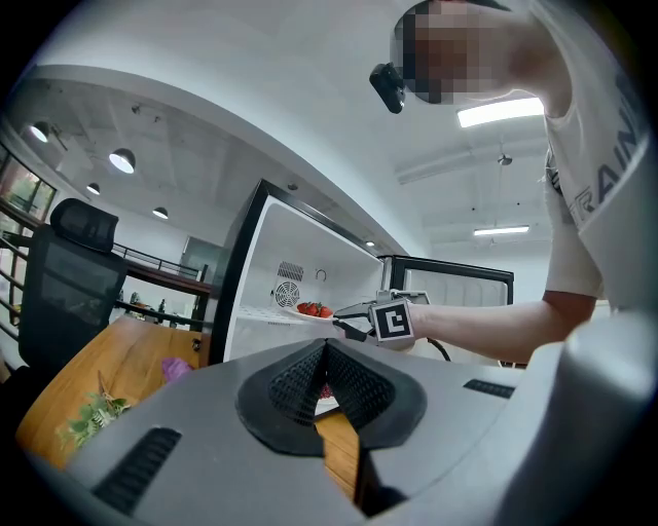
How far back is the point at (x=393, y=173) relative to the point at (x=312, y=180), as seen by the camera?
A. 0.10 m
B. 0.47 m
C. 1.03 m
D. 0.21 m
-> C
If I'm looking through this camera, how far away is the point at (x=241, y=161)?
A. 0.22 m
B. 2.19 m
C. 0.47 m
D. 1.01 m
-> B
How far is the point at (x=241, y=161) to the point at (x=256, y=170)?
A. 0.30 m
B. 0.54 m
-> A
